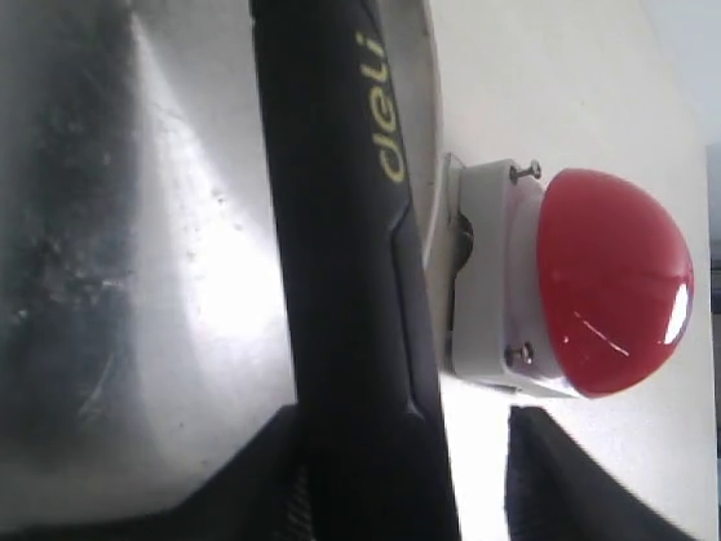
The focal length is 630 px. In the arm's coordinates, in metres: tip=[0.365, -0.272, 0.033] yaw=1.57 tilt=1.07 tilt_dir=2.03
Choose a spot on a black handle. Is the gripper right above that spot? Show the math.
Black handle: at (385, 528)
Going straight down, the gripper lands at: (244, 426)
Offset right in the picture: about -0.027 m (measured in the arm's xy plane; from this camera angle, the point appears right of the landing spot)
Offset up in the picture: about -0.004 m
Picture right, in the arm's axes = (cos(yaw), sin(yaw)) = (cos(1.57), sin(1.57)) = (0.001, 1.000)
Picture up, in the arm's axes = (-sin(yaw), cos(yaw)) = (-1.000, 0.001)
Move = offset right * picture right + offset up * picture up = -0.027 * (0.001, 1.000) + (-0.004) * (-1.000, 0.001) = (0.004, -0.027) m
New position = tip + move = (0.365, -0.272) + (0.004, -0.027) = (0.369, -0.299) m
Distance to move = sqrt(0.004^2 + (-0.027)^2) = 0.027 m
Lined up (within 0.02 m)? 0.027 >= 0.02, so no
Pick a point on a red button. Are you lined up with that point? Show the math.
Red button: at (613, 252)
Going straight down, the gripper lands at: (244, 426)
Offset right in the picture: about 0.121 m
Offset up in the picture: about 0.047 m
Picture right, in the arm's axes = (cos(yaw), sin(yaw)) = (cos(1.57), sin(1.57)) = (0.001, 1.000)
Picture up, in the arm's axes = (-sin(yaw), cos(yaw)) = (-1.000, 0.001)
Move = offset right * picture right + offset up * picture up = 0.121 * (0.001, 1.000) + 0.047 * (-1.000, 0.001) = (-0.047, 0.121) m
New position = tip + move = (0.365, -0.272) + (-0.047, 0.121) = (0.318, -0.151) m
Distance to move = sqrt((-0.047)^2 + 0.121^2) = 0.130 m
Lined up (within 0.02 m)? 0.130 >= 0.02, so no
